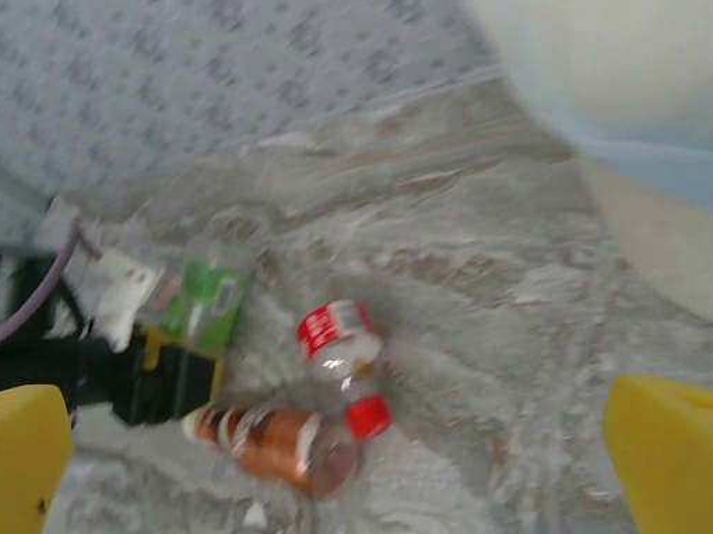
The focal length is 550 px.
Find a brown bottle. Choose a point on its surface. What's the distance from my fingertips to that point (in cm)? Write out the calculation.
Where the fingertips would meet: at (336, 405), depth ≈ 9.3 cm
Brown bottle: at (298, 449), depth ≈ 37.4 cm
Forward = object depth - fingertip depth = 37.4 - 9.3 = 28.1 cm
Right of the fingertips ≈ -2.3 cm
Down from the fingertips ≈ 13.7 cm
Total distance = √(forward² + right² + down²) = √(28.1² + (-2.3)² + 13.7²) = 31.3 cm
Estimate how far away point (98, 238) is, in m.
0.761
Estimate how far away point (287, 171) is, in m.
0.637
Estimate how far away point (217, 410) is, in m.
0.455
